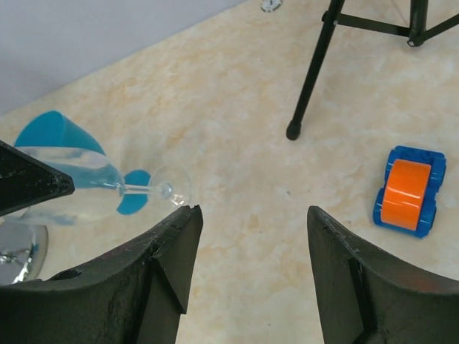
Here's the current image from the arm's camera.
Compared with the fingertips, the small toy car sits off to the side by 14 centimetres right.
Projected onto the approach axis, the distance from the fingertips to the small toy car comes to 8 centimetres.
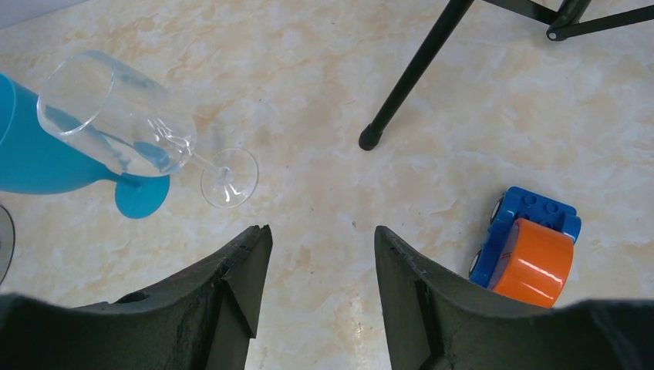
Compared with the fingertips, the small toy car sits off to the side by 12 centimetres right.
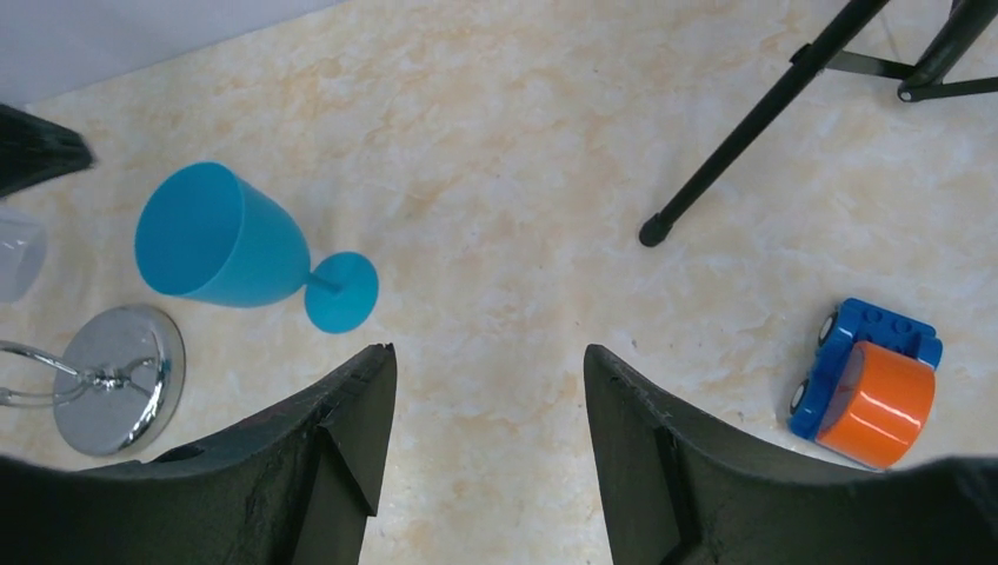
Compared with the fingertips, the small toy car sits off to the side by 19 centimetres right.
